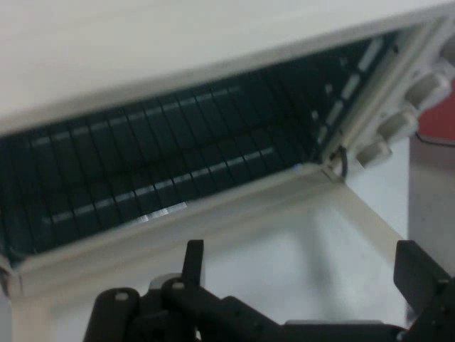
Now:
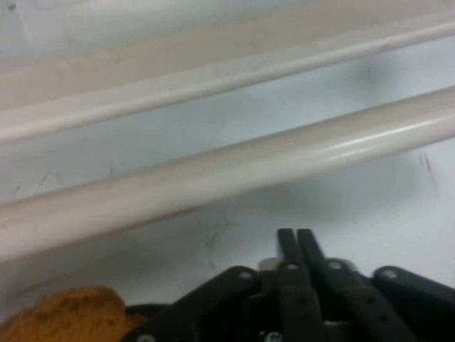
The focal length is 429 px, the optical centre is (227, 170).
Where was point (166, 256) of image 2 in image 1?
out of view
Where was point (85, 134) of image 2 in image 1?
out of view
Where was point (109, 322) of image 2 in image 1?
out of view
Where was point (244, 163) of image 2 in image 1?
out of view
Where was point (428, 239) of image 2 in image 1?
out of view
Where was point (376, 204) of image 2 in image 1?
out of view
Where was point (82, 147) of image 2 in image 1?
out of view
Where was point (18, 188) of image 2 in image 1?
out of view
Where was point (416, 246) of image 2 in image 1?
out of view
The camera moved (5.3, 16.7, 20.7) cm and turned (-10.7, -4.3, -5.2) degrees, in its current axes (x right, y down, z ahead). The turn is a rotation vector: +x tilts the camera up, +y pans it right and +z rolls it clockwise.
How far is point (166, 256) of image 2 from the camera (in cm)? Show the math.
In image 1: out of view, so can't triangulate
Depth ≈ 27.6 cm
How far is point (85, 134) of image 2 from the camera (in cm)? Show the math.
In image 1: out of view, so can't triangulate
Depth ≈ 29.2 cm
